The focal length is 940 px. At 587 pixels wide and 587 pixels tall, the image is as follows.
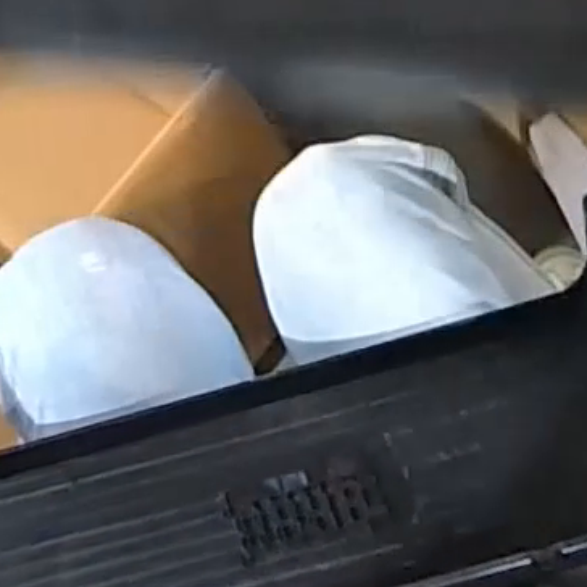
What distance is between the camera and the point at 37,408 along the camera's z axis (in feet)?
1.839

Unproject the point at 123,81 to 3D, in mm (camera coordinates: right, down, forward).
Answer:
(-174, -217, 979)

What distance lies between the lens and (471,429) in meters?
0.499

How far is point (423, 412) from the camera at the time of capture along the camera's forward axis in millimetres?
506

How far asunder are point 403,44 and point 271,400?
38.7 cm

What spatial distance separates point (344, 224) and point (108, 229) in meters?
0.150

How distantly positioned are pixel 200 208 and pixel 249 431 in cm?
24.9

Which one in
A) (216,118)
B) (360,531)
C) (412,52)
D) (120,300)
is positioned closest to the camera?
(360,531)

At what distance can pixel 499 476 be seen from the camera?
1.614ft

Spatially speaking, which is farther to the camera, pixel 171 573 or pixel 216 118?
pixel 216 118

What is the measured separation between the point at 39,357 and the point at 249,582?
18.1 centimetres

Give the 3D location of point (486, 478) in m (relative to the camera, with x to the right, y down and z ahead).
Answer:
(0.103, 0.099, 0.494)

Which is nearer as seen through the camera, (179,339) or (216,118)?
(179,339)

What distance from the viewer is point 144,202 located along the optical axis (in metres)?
0.702

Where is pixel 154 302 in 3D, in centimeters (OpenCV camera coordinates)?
(-8.5, 0.6, 57.8)

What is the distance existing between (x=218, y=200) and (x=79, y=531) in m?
0.295

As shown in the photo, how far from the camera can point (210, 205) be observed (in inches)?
28.53

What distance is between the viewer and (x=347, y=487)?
1.670 feet

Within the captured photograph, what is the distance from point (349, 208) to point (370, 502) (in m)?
0.171

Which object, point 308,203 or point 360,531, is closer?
point 360,531

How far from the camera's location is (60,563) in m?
0.517

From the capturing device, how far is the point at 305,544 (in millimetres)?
507

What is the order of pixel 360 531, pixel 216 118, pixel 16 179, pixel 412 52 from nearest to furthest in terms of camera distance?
pixel 360 531
pixel 216 118
pixel 412 52
pixel 16 179
